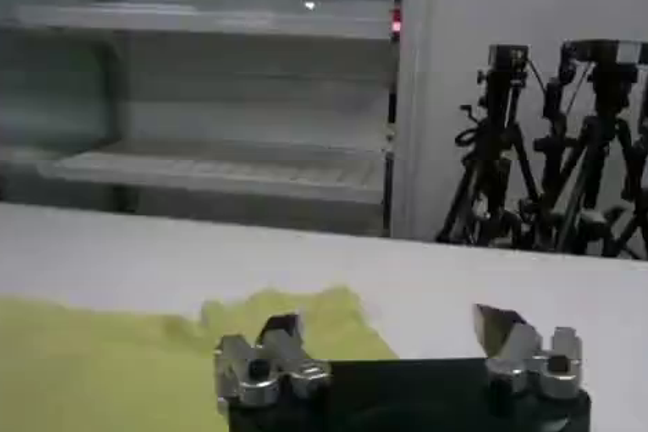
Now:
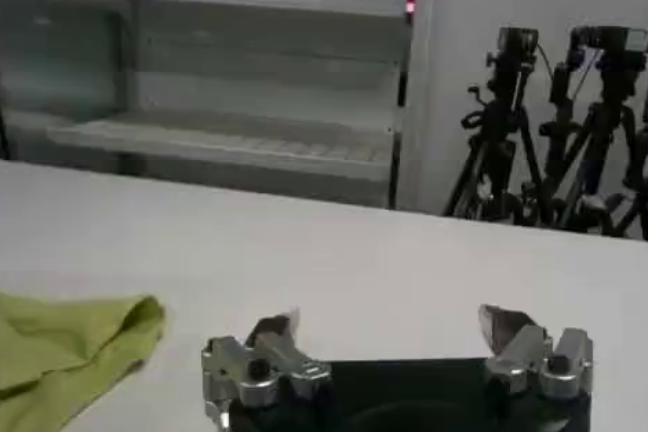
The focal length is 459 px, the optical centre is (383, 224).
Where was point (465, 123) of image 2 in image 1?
[458, 141]
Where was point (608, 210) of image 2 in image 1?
[608, 223]
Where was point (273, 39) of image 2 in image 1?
[263, 65]
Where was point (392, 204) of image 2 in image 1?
[386, 227]
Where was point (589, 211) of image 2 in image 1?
[588, 225]
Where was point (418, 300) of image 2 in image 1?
[413, 336]
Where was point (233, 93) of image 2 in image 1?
[224, 120]
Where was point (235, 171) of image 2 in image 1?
[228, 199]
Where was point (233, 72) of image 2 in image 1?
[224, 99]
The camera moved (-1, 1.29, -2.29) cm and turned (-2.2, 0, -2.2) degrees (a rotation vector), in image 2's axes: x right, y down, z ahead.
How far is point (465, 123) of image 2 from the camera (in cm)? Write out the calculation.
In image 1: (458, 141)
Lens distortion: small
Without the rotation = (458, 141) rotated by (2.2, 0, 2.2) degrees = (462, 126)
Disparity in x = 462 − 465 = -3 px, too small to triangulate
Depth ≈ 129.1 cm
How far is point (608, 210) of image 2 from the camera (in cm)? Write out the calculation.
In image 1: (608, 223)
Lens distortion: small
Without the rotation = (608, 223) rotated by (2.2, 0, 2.2) degrees = (608, 214)
Disparity in y = 214 − 210 = 4 px, too small to triangulate
Depth ≈ 123.0 cm
